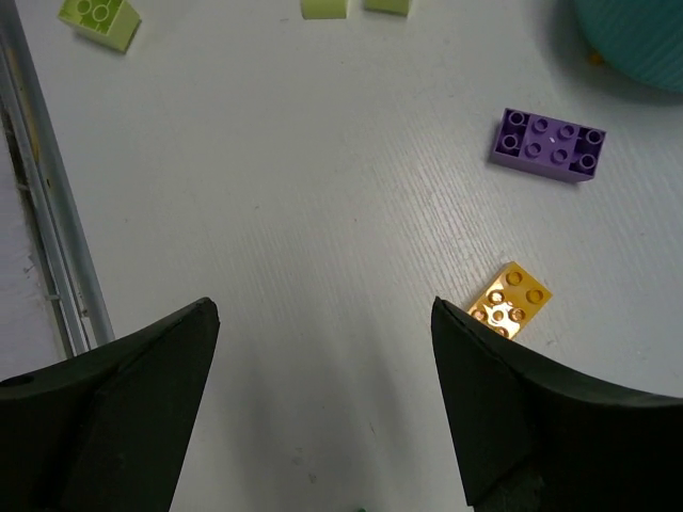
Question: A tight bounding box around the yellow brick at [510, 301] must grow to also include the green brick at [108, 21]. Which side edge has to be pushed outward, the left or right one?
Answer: left

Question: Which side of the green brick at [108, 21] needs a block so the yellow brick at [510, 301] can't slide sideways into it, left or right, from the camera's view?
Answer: right

